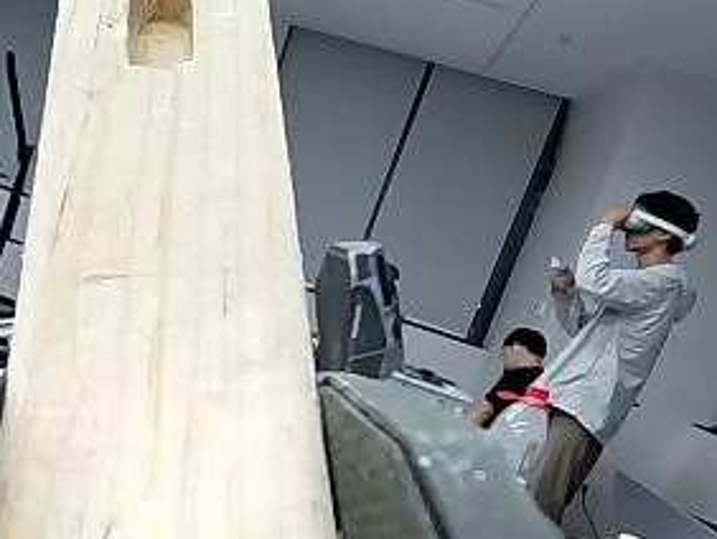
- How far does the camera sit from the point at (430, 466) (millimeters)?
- About 79 millimeters.
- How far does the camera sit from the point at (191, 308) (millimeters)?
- About 98 millimeters.
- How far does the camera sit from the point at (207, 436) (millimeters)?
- About 87 millimeters.
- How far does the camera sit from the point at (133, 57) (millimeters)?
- About 125 millimeters.
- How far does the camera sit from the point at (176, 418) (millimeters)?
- About 88 millimeters.
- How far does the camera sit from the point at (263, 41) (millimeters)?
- About 125 millimeters.
